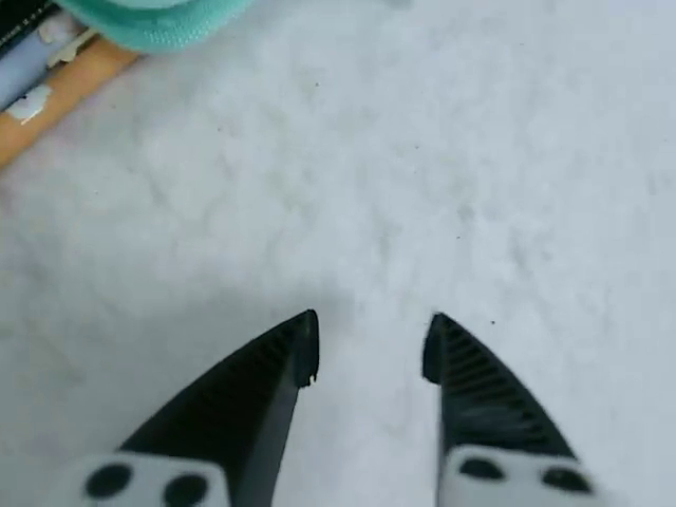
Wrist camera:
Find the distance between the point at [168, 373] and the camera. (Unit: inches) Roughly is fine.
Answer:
6
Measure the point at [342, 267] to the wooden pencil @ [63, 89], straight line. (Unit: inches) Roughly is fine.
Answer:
4
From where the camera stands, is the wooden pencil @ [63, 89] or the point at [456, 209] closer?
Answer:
wooden pencil @ [63, 89]
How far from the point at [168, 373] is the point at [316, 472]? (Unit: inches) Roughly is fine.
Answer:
2
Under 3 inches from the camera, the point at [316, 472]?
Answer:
Nope
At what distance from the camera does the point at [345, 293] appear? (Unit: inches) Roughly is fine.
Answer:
7
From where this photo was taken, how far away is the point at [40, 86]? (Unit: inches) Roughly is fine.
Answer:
6
